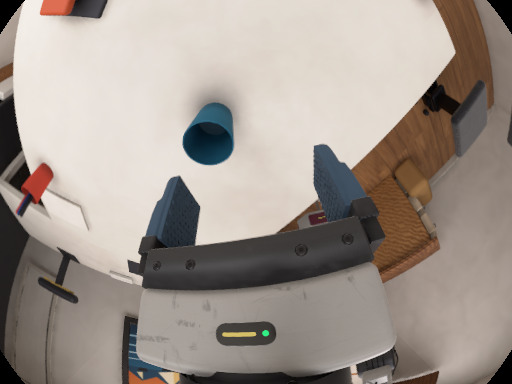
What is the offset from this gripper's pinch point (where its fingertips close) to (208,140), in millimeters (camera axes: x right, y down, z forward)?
(-75, -77, 157)

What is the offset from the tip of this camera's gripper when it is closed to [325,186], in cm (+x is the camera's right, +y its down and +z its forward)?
(4.7, 0.6, -2.6)

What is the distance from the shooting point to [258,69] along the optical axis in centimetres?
23.4

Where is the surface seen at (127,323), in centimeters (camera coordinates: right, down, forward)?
(-136.9, 140.1, 121.7)

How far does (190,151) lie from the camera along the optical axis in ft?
0.795

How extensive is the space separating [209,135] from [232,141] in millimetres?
81

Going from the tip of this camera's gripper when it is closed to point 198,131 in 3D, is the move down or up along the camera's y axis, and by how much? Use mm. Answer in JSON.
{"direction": "up", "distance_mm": 91}

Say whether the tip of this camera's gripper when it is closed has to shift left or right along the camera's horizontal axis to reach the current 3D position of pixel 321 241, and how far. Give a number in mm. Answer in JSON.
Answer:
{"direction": "right", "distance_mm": 28}

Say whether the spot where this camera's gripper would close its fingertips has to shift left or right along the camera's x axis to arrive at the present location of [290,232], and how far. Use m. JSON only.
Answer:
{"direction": "right", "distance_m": 0.018}

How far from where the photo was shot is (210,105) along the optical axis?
25.3 cm

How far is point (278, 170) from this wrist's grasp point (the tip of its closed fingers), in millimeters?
263

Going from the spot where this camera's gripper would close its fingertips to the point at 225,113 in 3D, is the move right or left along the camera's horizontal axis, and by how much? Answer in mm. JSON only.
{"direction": "left", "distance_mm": 40}

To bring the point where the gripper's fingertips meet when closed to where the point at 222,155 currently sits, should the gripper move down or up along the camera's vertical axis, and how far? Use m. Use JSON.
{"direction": "up", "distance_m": 0.044}

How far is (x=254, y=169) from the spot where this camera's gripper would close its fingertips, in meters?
0.251

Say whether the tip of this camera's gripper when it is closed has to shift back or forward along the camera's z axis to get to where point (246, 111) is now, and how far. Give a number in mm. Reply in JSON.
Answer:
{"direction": "forward", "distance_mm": 155}

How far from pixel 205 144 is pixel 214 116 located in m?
0.070

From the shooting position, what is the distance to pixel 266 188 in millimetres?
423

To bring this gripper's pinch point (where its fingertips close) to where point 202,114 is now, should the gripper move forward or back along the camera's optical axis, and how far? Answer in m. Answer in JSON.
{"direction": "forward", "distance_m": 0.092}

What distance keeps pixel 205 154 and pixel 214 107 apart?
73mm

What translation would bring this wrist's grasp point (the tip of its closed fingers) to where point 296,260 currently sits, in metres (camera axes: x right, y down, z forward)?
(0.019, 0.033, -0.073)
